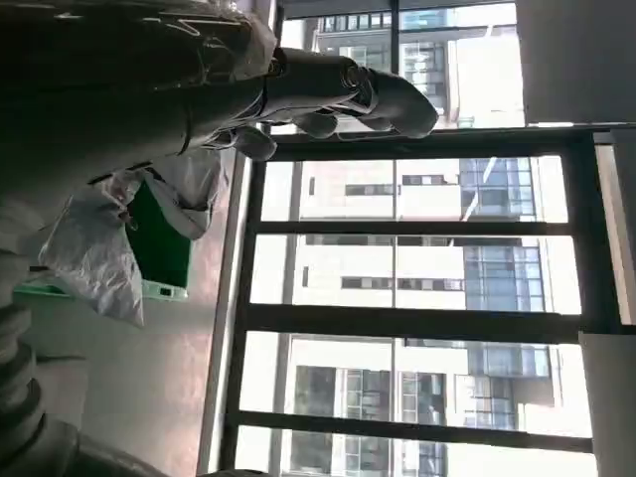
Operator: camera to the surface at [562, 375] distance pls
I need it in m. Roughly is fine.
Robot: 2.3
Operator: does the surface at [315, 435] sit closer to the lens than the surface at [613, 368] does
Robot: no
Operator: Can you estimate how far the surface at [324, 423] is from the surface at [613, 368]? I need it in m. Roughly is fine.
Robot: 1.5
